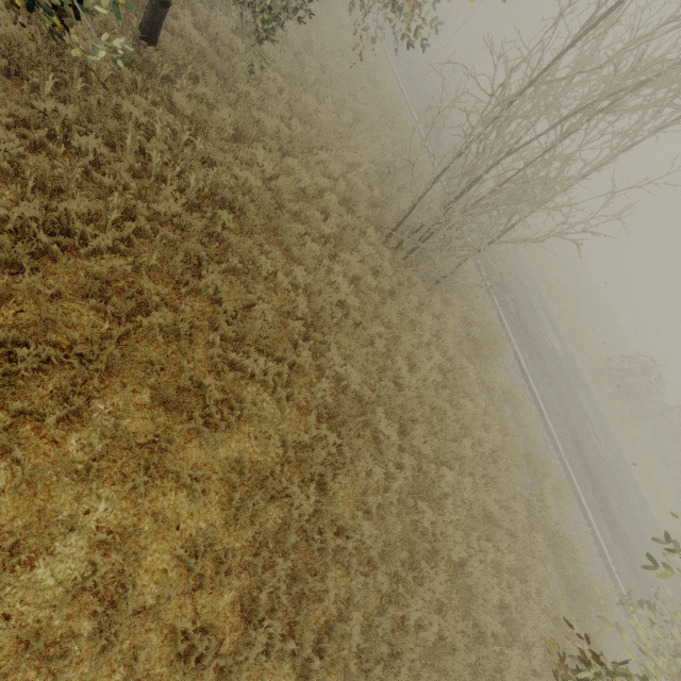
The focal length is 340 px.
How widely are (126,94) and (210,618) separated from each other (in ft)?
30.9

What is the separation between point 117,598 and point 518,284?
741 inches

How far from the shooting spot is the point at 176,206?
616 centimetres

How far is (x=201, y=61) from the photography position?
937cm

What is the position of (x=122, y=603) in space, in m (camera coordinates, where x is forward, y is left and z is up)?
(3.71, 2.37, -2.87)

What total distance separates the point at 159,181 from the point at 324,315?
13.9 ft

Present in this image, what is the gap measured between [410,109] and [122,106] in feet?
58.5

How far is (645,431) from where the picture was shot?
808 inches

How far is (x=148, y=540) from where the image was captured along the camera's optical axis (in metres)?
4.31

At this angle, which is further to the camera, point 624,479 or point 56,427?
point 624,479

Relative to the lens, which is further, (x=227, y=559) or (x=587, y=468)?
(x=587, y=468)

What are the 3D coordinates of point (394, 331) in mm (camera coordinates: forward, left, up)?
(9312, -1470, 247)

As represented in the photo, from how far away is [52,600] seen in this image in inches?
141

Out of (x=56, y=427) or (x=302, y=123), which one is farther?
(x=302, y=123)

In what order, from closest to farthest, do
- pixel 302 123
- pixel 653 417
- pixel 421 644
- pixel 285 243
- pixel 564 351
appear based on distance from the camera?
1. pixel 421 644
2. pixel 285 243
3. pixel 302 123
4. pixel 564 351
5. pixel 653 417

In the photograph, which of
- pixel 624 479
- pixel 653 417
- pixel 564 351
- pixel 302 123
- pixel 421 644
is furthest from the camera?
pixel 653 417

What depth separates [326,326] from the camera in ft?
24.4

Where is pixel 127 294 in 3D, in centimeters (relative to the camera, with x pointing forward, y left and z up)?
(522, 327, 71)

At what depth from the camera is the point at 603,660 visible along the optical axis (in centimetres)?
358

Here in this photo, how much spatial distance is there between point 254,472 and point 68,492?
7.70 feet

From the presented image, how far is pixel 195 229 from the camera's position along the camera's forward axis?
6.31 meters

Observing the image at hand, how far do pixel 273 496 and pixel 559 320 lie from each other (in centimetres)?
2089

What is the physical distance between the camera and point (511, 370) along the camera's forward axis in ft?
42.5
